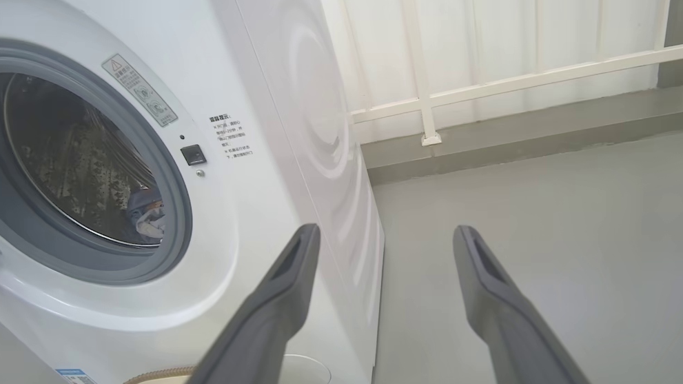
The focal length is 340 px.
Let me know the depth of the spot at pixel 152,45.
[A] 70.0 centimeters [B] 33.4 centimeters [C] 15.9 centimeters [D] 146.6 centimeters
B
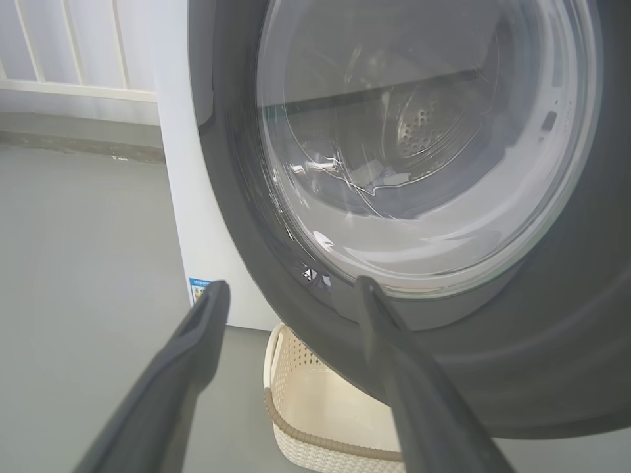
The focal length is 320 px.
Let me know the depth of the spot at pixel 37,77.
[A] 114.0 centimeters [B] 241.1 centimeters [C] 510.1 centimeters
A
